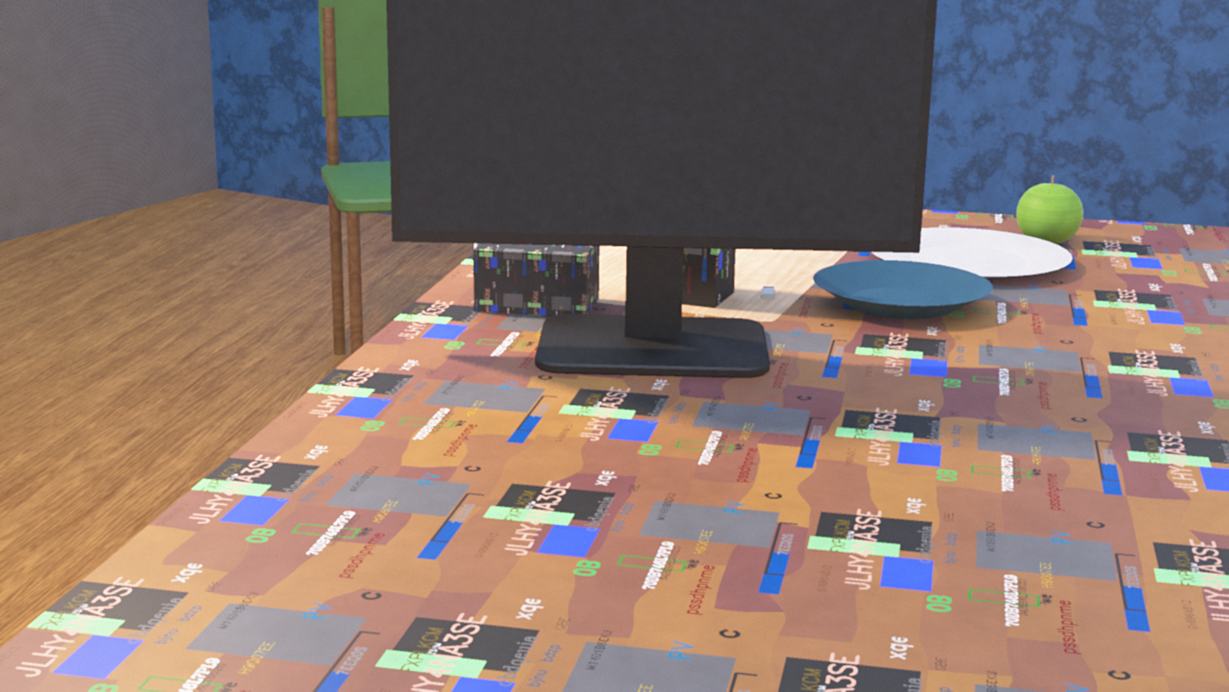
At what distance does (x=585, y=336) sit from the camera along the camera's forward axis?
1.664 m

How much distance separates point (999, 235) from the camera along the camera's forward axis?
6.845 ft

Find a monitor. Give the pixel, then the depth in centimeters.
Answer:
(660, 147), 159.9 centimeters

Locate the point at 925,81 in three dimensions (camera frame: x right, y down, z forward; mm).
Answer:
(285, -243, 1573)

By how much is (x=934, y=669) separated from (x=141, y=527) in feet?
7.601

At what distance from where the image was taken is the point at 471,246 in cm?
516.9

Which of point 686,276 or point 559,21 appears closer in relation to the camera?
point 559,21

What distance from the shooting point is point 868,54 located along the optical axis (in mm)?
1567

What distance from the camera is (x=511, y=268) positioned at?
69.17 inches

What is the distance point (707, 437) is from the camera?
56.14 inches

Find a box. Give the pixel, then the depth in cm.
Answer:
(535, 278), 175.6 cm

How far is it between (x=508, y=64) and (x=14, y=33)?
3.909 metres

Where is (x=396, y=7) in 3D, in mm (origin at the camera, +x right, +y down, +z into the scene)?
(-200, -310, 1569)

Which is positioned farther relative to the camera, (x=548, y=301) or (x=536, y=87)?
(x=548, y=301)

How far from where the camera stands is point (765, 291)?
6.031 feet

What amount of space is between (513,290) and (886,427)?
1.544 feet

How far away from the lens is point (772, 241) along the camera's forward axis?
162.2cm

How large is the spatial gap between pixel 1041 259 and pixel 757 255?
32.9cm

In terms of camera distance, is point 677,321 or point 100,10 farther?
point 100,10
